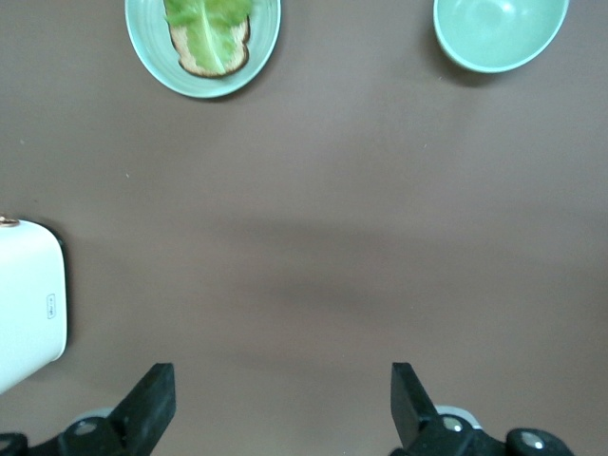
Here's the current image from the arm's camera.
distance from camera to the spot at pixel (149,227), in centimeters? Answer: Around 54.7 cm.
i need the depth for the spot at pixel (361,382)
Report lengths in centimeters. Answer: Somewhere near 55.4 cm.
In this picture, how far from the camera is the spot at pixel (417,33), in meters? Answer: I'd estimate 0.449 m.
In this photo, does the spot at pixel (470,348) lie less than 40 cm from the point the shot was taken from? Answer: No.
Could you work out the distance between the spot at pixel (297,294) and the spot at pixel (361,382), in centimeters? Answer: Close to 16.6 cm.
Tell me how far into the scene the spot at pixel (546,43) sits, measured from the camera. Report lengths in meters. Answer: Close to 0.392 m.
